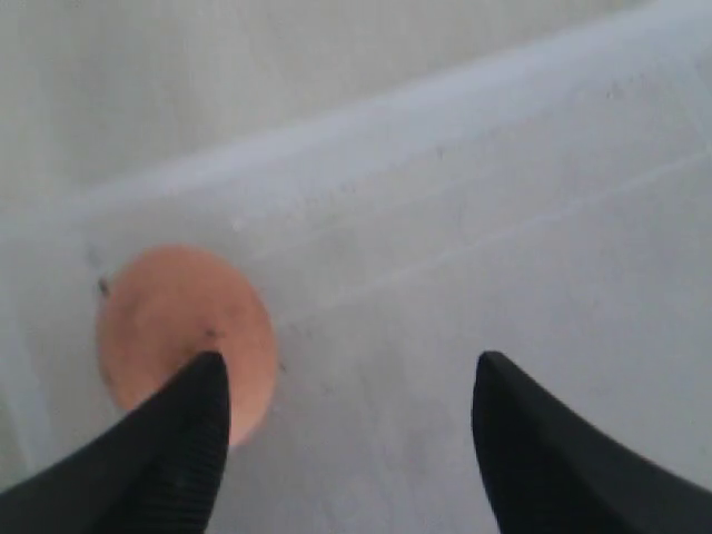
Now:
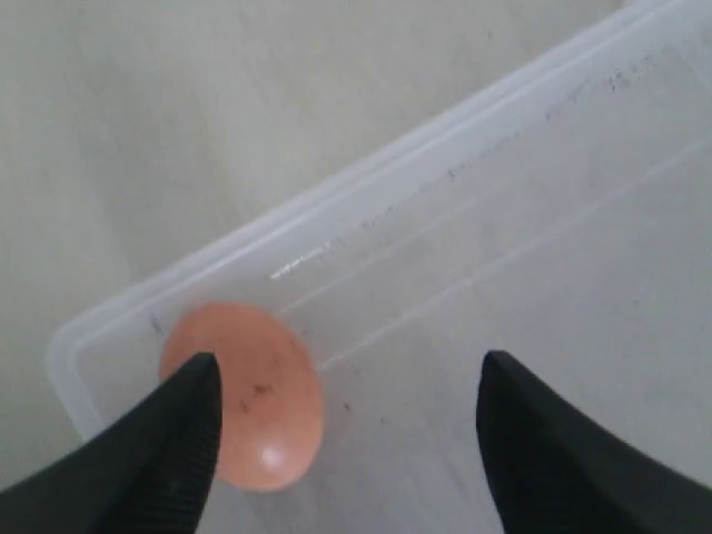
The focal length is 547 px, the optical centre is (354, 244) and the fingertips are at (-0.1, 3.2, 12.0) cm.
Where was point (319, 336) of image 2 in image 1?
[277, 294]
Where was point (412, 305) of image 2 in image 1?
[373, 277]
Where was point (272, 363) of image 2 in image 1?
[228, 311]
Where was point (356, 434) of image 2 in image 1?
[299, 401]
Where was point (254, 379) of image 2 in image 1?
[207, 324]
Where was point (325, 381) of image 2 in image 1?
[275, 341]
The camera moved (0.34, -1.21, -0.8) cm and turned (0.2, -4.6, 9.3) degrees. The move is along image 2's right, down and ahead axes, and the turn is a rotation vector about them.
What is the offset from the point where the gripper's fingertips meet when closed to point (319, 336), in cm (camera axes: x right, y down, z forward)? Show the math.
Match in image 1: (277, 294)
Lens distortion: small
Corrected for the turn = (277, 294) rotated by (-0.2, 4.6, -9.3) degrees = (330, 304)
Shift in y = 304 - 336 = -32 px
Pixels from centre = 304 - 244 = 60 px
Depth = (focal length × move down - pixels from centre × move ahead) / shift = (547 × (-1.21) - 60 × (-0.8)) / (-32) = (-661.87 - (-48)) / (-32) = -613.87 / (-32) = 19.2 cm
Right of the camera = (x - centre x) × depth / focal length = (319 - 354) × 19.2 / 547 = -1.2 cm
Down from the camera = (y - centre y) × depth / focal length = (336 - 244) × 19.2 / 547 = 3.2 cm
From the fingertips = (right, down, depth) - fingertips = (-1.2, 3.2, 19.2) - (-0.1, 3.2, 12.0) = (-1.1, 0.0, 7.2) cm
If I closed now, would that point be between the fingertips? no
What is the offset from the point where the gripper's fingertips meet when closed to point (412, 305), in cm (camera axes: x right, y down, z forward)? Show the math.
Match in image 1: (373, 277)
Lens distortion: small
Corrected for the turn = (373, 277) rotated by (-0.2, 4.6, -9.3) degrees = (422, 272)
Shift in y = 272 - 305 = -33 px
Pixels from centre = 272 - 244 = 28 px
Depth = (focal length × move down - pixels from centre × move ahead) / shift = (547 × (-1.21) - 28 × (-0.8)) / (-33) = (-661.87 - (-22.4)) / (-33) = -639.47 / (-33) = 19.4 cm
Right of the camera = (x - centre x) × depth / focal length = (412 - 354) × 19.4 / 547 = 2.1 cm
Down from the camera = (y - centre y) × depth / focal length = (305 - 244) × 19.4 / 547 = 2.2 cm
From the fingertips = (right, down, depth) - fingertips = (2.1, 2.2, 19.4) - (-0.1, 3.2, 12.0) = (2.2, -1.0, 7.4) cm
If I closed now, would that point be between the fingertips? no
